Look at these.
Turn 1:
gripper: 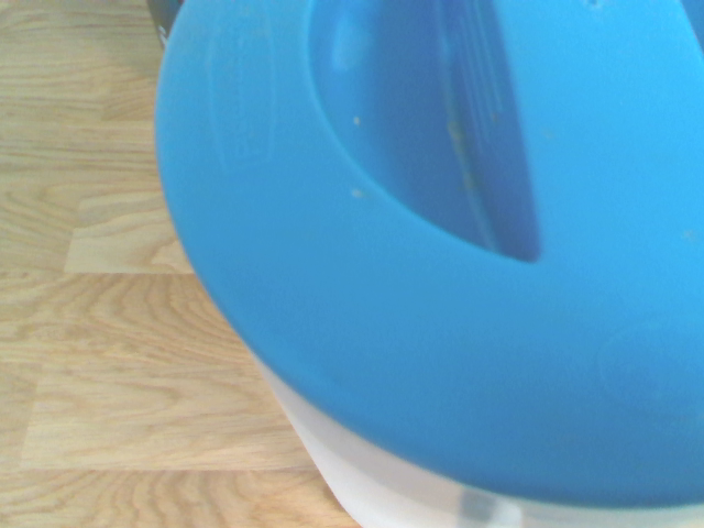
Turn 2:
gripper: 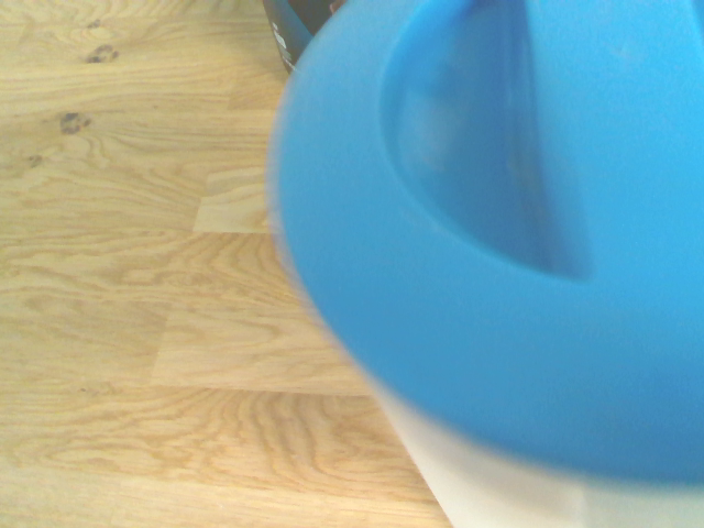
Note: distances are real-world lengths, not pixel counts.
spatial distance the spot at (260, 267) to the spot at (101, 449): 13.0 cm
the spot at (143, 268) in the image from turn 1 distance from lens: 35.4 cm
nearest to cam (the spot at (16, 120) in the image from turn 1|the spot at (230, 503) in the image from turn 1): the spot at (230, 503) in the image from turn 1
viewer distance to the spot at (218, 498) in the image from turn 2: 33.3 cm
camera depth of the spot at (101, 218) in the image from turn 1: 36.9 cm
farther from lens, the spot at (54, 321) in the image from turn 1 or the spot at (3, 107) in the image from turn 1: the spot at (3, 107) in the image from turn 1
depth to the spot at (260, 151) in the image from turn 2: 44.4 cm
